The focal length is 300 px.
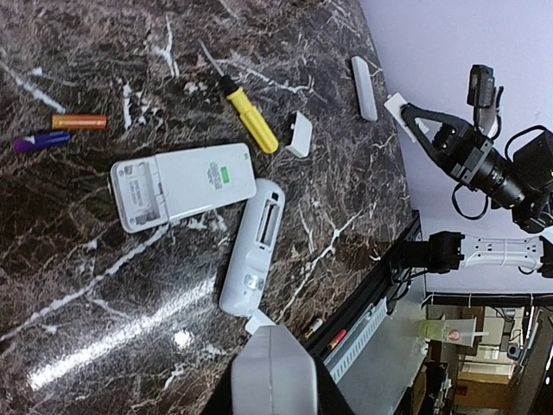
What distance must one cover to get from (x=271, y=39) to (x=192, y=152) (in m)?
0.225

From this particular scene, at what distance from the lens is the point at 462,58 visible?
0.591 meters

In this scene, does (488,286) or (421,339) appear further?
(421,339)

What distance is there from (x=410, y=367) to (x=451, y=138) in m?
0.749

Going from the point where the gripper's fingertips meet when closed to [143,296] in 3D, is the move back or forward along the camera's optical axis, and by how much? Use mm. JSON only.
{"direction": "forward", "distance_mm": 125}

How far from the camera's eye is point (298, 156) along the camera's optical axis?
37.4 cm

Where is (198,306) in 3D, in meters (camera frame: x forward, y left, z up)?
(0.256, 0.065, -0.089)

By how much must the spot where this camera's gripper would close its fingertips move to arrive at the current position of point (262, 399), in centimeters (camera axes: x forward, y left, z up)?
(-3.6, 0.4, 1.2)

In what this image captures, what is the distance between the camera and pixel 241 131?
308mm

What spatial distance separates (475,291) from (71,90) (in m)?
1.014

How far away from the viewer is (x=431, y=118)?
0.993 ft

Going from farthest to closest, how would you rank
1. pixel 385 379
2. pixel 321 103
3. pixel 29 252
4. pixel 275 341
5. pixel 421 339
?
pixel 421 339
pixel 385 379
pixel 321 103
pixel 29 252
pixel 275 341

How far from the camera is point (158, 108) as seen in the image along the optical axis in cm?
23.7

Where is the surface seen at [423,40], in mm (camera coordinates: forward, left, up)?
(641, -420, 458)

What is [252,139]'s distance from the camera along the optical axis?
32.0 centimetres

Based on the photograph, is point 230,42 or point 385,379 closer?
point 230,42

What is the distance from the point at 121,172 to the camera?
19.8 cm

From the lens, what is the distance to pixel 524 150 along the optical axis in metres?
0.261

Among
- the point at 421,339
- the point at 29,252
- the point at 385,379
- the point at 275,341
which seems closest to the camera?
the point at 275,341

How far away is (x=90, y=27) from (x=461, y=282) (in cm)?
100.7

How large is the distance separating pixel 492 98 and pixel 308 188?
0.880 feet

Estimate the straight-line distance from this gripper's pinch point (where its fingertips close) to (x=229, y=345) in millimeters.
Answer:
207

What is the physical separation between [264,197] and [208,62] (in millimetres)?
154

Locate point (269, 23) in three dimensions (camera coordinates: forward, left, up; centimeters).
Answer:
(35.4, 0.0, 25.4)

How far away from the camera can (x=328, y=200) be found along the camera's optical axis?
1.396ft

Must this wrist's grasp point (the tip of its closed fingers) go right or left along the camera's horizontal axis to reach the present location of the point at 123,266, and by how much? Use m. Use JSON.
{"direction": "left", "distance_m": 0.116}

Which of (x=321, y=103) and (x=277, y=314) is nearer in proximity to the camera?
(x=277, y=314)
